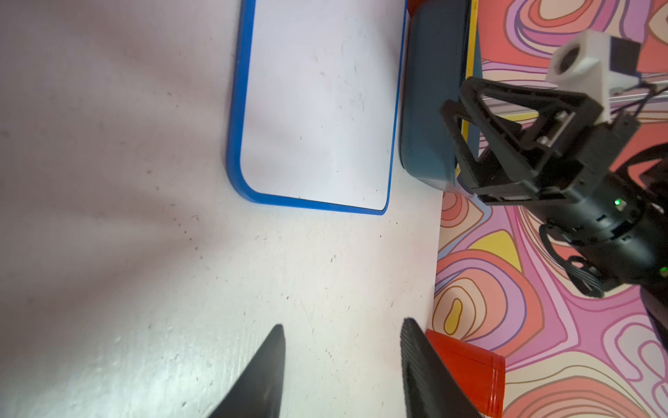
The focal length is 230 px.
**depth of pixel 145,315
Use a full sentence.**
The depth of pixel 145,315 is 10 centimeters.

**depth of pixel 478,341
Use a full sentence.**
The depth of pixel 478,341 is 58 centimeters.

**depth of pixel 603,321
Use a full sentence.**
The depth of pixel 603,321 is 47 centimeters.

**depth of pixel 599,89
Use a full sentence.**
The depth of pixel 599,89 is 19 centimeters.

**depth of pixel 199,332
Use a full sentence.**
The depth of pixel 199,332 is 11 centimeters.

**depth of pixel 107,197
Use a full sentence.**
The depth of pixel 107,197 is 8 centimeters.

